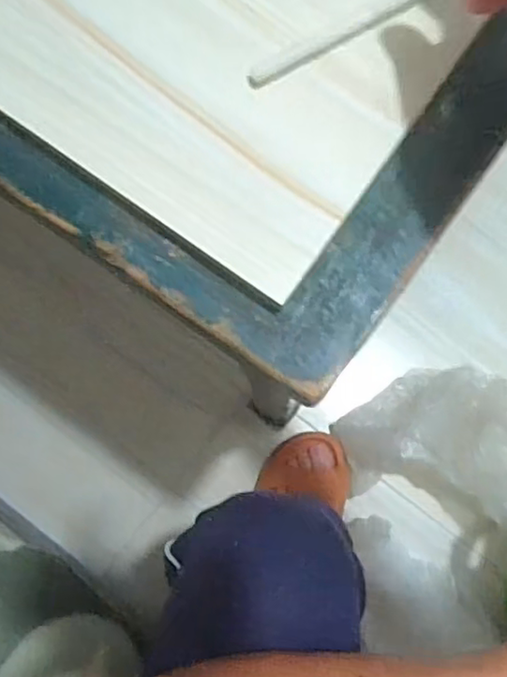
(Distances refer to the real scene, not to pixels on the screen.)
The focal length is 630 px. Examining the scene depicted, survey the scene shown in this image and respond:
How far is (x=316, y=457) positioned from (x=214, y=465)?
13.7 cm

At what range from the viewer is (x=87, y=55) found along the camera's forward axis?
29.1 centimetres

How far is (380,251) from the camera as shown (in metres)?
0.28

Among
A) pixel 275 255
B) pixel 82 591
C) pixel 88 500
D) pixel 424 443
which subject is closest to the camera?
pixel 275 255

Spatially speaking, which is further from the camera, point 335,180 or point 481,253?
point 481,253

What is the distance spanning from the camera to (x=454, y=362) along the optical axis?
0.86 meters

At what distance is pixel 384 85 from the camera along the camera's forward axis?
284 millimetres

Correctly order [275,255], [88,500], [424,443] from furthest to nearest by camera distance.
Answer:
[88,500], [424,443], [275,255]

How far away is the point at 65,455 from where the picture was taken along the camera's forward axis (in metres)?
0.81

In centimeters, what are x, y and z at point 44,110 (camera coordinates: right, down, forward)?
(-8.9, -9.4, 28.3)

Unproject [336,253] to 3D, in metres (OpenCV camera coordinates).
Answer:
(0.035, -0.034, 0.282)

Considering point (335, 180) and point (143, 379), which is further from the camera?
point (143, 379)

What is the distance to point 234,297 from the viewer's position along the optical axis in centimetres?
28.0

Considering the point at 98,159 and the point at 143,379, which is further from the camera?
the point at 143,379

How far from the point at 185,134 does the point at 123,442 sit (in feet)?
1.97

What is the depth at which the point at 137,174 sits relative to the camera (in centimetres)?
27.9

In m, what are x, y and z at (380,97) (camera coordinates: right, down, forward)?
(0.051, -0.096, 0.283)

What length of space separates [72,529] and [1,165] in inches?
23.60

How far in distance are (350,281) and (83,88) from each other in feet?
0.46

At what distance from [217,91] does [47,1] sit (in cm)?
8.5

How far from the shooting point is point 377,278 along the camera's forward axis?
28.1 cm

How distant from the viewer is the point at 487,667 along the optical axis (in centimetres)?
25.7

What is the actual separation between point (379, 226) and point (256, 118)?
0.07 m
